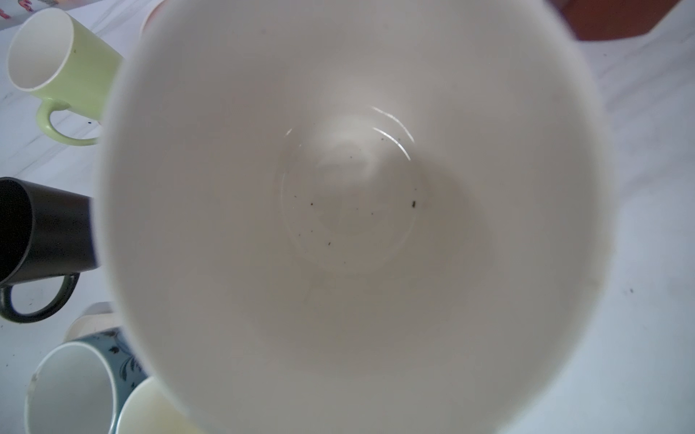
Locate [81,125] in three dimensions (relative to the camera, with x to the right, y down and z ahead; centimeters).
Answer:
(-37.2, -10.8, 35.1)

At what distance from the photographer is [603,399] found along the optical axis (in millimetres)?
205

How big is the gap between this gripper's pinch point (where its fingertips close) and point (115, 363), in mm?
188

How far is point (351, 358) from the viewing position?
78 millimetres

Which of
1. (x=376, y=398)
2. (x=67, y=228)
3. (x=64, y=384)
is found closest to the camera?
(x=376, y=398)

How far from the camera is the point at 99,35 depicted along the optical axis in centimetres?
37.1

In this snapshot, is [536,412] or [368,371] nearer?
[368,371]

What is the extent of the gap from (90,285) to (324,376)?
1.294 ft

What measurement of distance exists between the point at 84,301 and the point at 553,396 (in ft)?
1.705

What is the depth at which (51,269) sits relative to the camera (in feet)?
0.726

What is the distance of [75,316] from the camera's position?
12.12 inches

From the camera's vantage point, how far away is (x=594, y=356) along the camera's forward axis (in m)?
0.209

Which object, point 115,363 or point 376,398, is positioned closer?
point 376,398

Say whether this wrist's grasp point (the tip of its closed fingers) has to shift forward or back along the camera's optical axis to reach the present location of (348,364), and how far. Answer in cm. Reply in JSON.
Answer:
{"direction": "back", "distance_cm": 1.8}

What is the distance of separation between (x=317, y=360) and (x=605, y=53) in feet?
1.211

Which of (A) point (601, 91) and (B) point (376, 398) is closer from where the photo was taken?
(B) point (376, 398)

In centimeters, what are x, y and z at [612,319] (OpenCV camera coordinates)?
(23.8, 9.3, 21.1)

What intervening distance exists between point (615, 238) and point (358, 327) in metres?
0.275

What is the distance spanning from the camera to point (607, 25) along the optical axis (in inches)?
9.05

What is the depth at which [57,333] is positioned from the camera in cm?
30.8

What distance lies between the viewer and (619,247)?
0.713 feet

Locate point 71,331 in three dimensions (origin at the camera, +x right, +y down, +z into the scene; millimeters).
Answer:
(-334, 148, 304)

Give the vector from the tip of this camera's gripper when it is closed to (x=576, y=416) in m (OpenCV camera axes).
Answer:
(0.203, 0.117, 0.112)

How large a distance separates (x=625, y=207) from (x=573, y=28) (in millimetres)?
167

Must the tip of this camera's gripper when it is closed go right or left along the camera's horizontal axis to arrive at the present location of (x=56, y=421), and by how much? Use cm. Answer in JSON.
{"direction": "left", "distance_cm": 21.6}

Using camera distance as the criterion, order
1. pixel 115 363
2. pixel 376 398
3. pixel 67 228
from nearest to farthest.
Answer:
pixel 376 398 < pixel 115 363 < pixel 67 228

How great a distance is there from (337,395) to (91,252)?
310 mm
